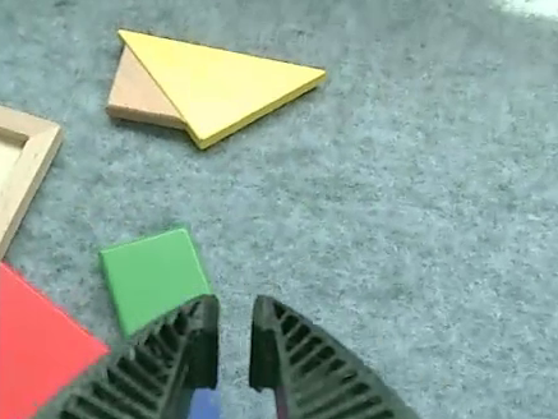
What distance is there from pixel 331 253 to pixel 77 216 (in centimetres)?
10.3

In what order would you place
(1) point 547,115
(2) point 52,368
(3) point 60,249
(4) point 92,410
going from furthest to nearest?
(1) point 547,115, (3) point 60,249, (2) point 52,368, (4) point 92,410

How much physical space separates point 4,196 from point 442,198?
18.1 cm

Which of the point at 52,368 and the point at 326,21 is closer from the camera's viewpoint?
the point at 52,368

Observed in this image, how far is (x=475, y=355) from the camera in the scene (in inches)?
9.05

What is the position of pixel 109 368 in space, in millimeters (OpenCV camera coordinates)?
(-28, 26, 95)

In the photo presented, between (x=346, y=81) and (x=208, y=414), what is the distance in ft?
0.532

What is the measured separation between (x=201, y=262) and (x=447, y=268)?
10.2cm

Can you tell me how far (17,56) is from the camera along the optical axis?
0.825 ft

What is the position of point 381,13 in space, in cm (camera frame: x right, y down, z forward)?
(5.2, -10.0, 29.5)

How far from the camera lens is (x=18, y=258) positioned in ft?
0.710

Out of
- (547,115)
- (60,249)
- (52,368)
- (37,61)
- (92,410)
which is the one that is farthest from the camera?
(547,115)

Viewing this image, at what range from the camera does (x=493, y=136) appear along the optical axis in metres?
0.274

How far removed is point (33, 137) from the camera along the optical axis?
8.95 inches

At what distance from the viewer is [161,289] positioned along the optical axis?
210 mm

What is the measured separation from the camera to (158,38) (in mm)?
256

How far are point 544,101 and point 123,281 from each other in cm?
21.7

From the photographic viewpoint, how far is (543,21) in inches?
12.17

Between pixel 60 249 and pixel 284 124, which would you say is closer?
pixel 60 249

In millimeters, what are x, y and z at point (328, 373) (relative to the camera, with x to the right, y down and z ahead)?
(9, 28, 101)

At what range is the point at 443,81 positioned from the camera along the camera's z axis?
283 mm

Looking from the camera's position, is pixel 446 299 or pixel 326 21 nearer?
pixel 446 299

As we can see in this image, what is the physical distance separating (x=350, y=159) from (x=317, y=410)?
0.578ft
